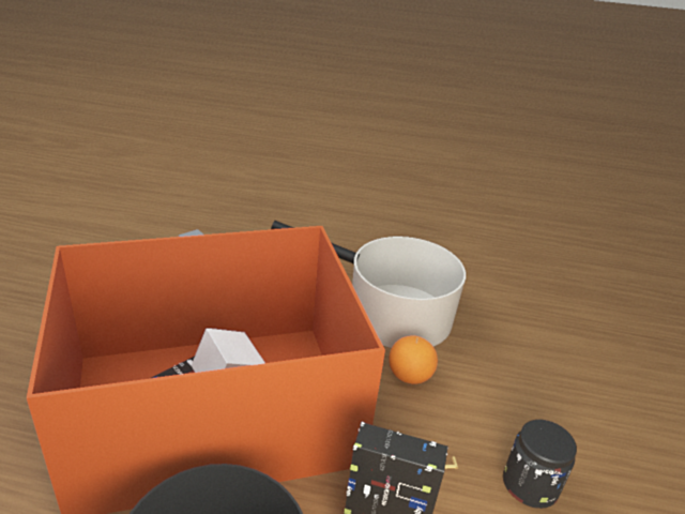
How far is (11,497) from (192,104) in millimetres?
1510

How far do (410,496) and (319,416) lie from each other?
6.03 inches

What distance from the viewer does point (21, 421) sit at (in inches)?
33.42

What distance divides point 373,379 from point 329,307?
0.22 m

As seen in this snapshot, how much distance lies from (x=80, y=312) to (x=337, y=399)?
44.6cm

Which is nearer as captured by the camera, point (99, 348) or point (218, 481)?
point (218, 481)

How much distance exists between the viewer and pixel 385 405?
940 mm

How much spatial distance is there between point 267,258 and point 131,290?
0.717 feet

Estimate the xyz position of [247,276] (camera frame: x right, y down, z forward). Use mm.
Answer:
(-156, 33, 965)

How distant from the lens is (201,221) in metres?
1.36

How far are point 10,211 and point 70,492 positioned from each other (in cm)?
85.6

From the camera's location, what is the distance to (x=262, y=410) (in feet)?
2.36

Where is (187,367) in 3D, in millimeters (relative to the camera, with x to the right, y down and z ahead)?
(-244, 175, 926)

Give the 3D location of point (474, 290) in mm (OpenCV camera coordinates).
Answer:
(270, 69, 1224)

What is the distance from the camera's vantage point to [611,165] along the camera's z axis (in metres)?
1.84

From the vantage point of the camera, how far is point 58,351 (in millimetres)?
768

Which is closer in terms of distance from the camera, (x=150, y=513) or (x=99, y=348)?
(x=150, y=513)

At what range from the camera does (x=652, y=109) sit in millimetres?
2348

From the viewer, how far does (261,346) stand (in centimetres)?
102.4

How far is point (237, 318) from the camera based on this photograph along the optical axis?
3.302 ft
